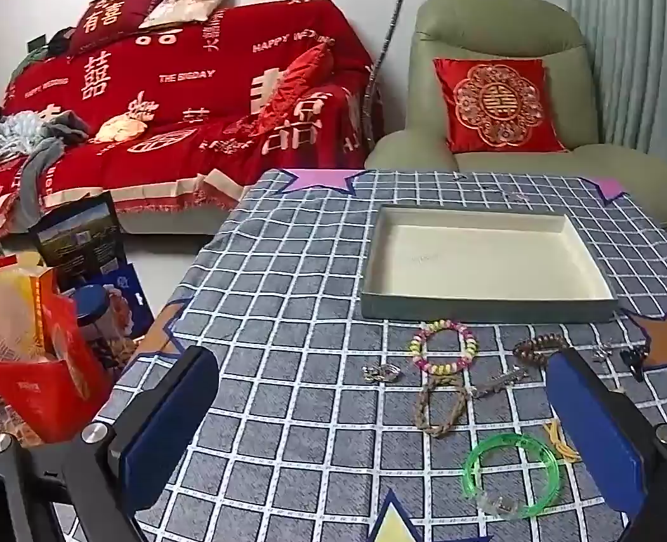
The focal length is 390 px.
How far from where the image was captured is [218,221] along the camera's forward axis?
1333 millimetres

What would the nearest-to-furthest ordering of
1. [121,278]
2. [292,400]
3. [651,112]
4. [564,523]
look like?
[564,523], [292,400], [121,278], [651,112]

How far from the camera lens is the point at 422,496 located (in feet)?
0.837

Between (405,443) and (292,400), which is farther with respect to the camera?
(292,400)

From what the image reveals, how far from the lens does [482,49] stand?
1245 millimetres

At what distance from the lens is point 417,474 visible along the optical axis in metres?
0.271

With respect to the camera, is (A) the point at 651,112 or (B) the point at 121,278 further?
(A) the point at 651,112

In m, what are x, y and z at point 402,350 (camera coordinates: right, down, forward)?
(0.067, 0.080, 0.383)

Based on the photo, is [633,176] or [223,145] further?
[223,145]

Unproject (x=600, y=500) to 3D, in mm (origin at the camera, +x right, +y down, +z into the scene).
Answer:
(200, 189, 215)

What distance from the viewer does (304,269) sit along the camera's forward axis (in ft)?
1.673

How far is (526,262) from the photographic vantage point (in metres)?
0.475

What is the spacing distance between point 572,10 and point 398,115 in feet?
3.539

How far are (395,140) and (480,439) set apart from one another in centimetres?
95.4

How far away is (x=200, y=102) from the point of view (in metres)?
1.662

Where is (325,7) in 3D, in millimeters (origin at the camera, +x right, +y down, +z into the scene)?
(-68, -1202, 1506)

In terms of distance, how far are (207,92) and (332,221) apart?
141.8 centimetres

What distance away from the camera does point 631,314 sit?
0.371 meters

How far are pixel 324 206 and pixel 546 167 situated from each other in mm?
775

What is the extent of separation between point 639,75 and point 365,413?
147.1 cm

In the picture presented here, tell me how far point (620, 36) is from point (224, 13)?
5.808 ft

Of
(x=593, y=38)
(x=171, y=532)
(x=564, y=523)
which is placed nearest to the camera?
(x=564, y=523)

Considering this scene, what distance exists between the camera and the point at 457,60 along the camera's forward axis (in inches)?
47.52
